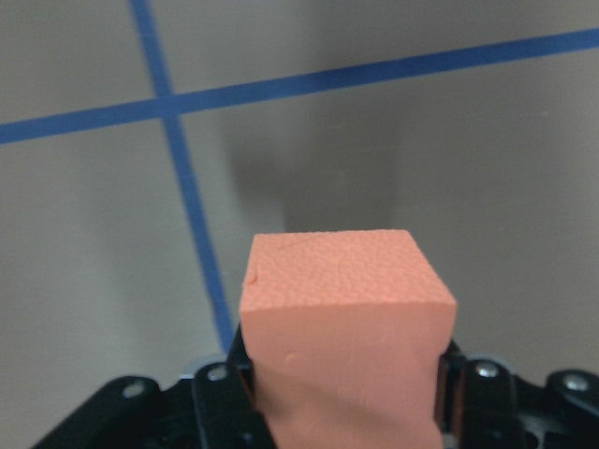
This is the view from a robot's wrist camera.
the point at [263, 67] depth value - 22.0 centimetres
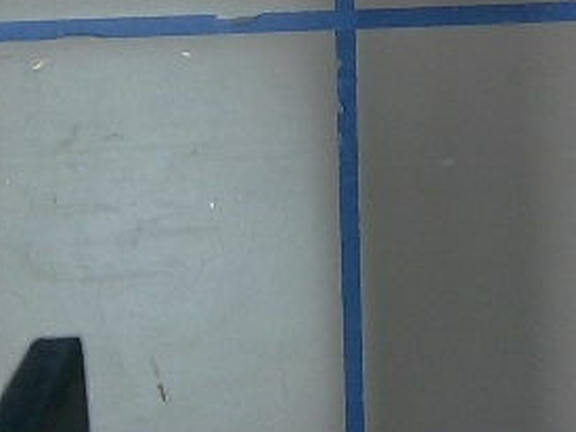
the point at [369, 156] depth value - 50.0 centimetres
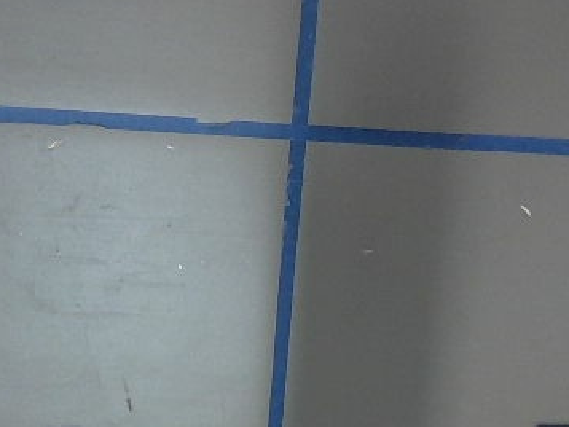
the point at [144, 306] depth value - 49.3 centimetres
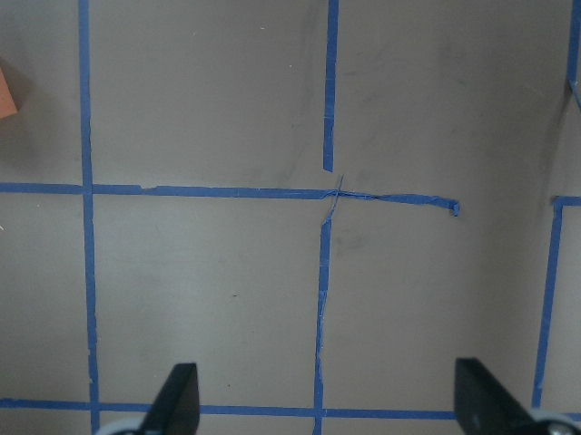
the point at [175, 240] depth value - 43.8 centimetres
